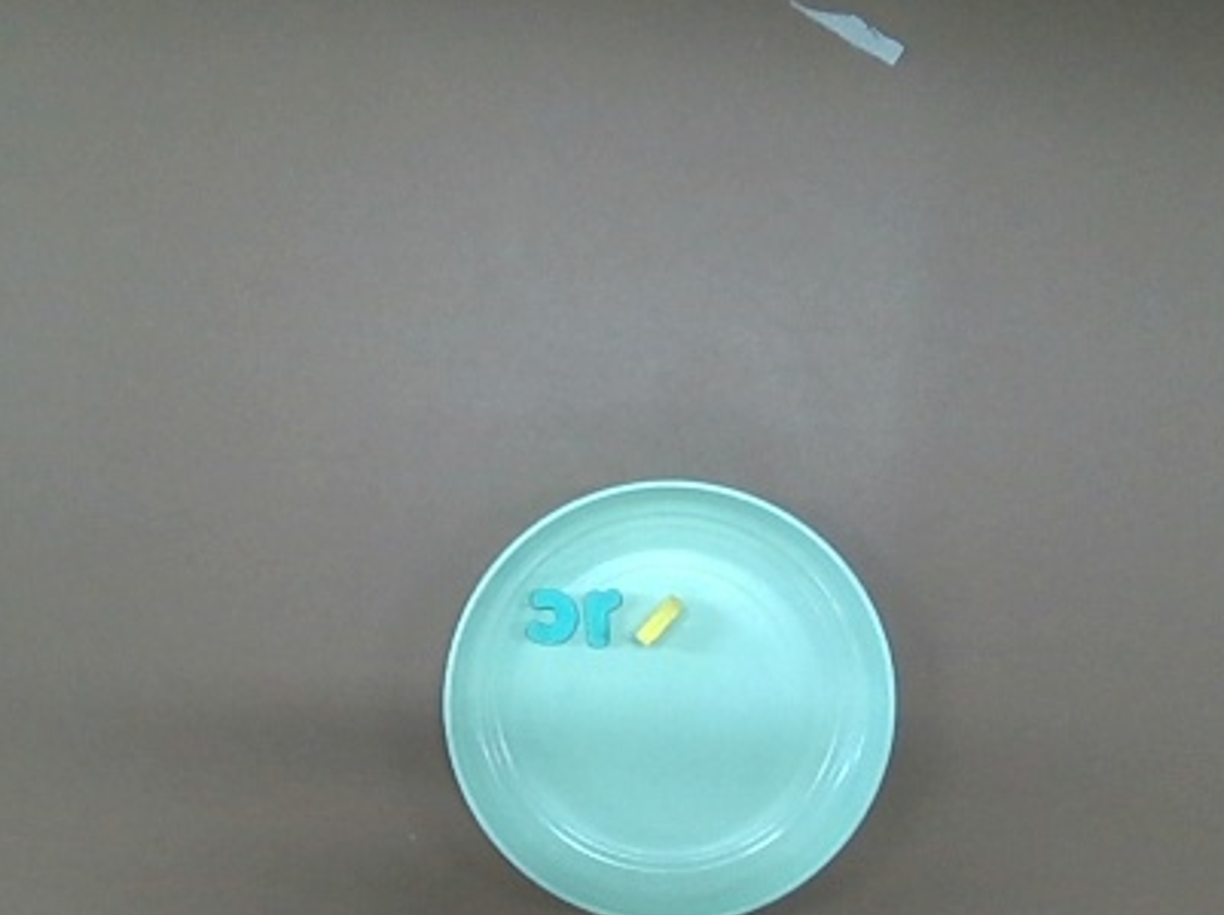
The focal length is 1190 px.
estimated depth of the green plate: 54.0 cm.
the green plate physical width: 19.7 cm.
